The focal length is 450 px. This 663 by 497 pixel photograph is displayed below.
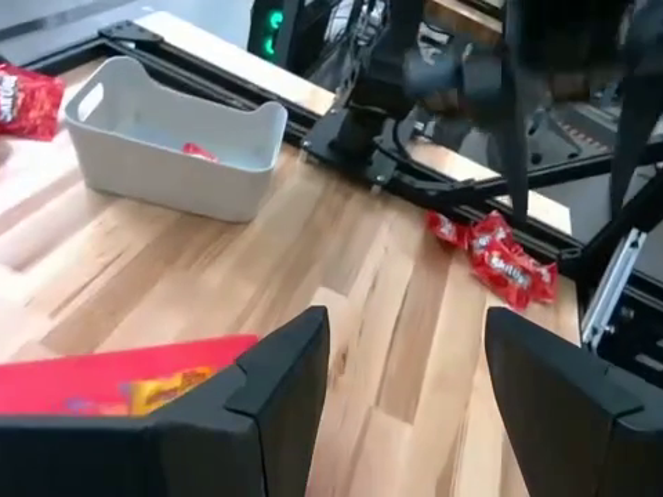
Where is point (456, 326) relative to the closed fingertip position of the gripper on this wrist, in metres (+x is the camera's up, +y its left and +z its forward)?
(-0.066, -0.119, 0.376)

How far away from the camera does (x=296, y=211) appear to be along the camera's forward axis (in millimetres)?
539

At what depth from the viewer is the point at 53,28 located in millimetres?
2206

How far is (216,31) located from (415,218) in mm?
2493

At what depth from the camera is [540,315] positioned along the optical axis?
534mm

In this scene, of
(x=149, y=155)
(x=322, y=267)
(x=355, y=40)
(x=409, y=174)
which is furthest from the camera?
(x=355, y=40)

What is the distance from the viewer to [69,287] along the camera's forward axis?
0.40 meters

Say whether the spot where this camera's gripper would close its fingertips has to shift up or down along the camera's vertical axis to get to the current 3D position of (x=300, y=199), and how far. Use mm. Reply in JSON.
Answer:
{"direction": "up", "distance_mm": 80}

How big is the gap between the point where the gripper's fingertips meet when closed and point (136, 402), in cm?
25.9

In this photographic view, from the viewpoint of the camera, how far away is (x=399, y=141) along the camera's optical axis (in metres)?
0.63

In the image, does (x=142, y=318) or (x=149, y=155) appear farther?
(x=149, y=155)

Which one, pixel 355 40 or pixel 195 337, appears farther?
pixel 355 40

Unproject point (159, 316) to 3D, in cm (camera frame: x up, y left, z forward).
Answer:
(-5.9, 14.8, 40.2)

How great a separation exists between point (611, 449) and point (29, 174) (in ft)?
1.77

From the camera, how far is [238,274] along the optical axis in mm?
456

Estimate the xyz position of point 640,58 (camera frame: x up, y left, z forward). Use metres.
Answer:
(0.093, -0.151, 0.205)

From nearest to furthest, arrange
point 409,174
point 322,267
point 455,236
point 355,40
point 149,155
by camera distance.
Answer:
point 149,155, point 322,267, point 455,236, point 409,174, point 355,40

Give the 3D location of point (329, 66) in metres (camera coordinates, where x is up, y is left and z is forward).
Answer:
(0.951, 0.006, 2.357)

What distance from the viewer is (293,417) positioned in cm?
7.3

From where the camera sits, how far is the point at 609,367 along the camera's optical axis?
70 millimetres

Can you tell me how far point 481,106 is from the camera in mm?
244

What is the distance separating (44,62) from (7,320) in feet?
1.17

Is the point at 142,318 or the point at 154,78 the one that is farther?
the point at 154,78

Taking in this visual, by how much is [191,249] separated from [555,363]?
426 mm

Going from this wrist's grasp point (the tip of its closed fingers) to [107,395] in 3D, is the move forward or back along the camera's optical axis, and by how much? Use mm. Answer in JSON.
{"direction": "forward", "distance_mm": 210}

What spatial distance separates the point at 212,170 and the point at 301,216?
0.13 metres

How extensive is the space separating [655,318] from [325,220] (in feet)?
1.57
